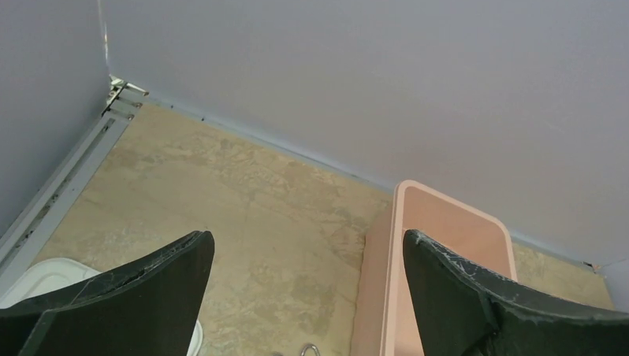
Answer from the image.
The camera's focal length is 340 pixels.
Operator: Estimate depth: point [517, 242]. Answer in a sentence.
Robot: It's roughly 0.761 m from the lens.
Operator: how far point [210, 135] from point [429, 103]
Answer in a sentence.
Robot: It's about 0.375 m.
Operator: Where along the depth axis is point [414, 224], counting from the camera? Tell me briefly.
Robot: 0.582 m.
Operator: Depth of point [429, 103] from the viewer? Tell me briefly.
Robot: Maybe 0.530 m.
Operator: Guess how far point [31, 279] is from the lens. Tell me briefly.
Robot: 0.387 m or so.
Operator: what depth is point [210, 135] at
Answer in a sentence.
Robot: I'd estimate 0.600 m.
